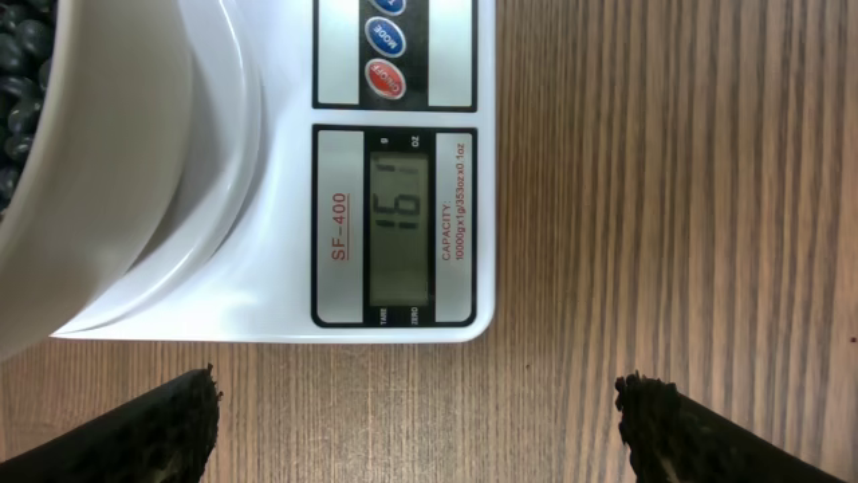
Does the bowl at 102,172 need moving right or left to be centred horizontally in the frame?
right
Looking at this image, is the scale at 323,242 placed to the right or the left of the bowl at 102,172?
right
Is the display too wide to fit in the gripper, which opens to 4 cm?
no
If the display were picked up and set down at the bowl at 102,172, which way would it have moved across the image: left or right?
left
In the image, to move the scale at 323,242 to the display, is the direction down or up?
up
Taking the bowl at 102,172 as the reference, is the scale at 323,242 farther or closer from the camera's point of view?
farther
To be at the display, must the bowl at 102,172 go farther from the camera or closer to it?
farther
